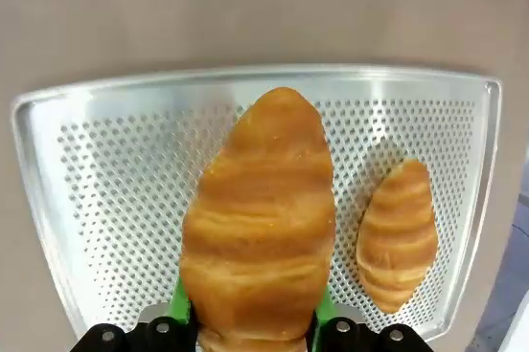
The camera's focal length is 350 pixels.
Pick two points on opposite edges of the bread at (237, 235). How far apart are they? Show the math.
Actual size ≈ 5.0 cm
Opposite edges: (183, 226), (332, 251)
Size in pixels = √((332 − 183)² + (251 − 226)²) = 151 px
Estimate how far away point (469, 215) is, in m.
0.32
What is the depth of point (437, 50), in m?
0.25
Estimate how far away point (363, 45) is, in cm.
23.5
